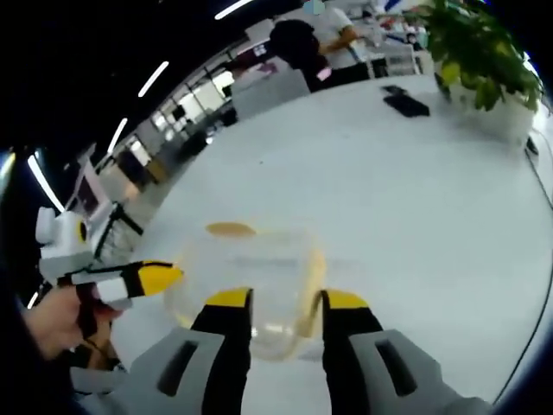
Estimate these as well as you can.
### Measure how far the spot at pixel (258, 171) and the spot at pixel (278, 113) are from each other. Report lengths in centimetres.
~44.6 centimetres

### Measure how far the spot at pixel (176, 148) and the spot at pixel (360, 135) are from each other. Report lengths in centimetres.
~517.1 centimetres

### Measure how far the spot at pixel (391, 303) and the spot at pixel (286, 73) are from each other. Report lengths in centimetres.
~106.1 centimetres

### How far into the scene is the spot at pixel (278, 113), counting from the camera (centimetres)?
~70.6 centimetres

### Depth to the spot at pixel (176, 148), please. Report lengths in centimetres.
~418.7 centimetres

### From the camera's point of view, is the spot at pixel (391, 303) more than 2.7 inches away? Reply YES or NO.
YES

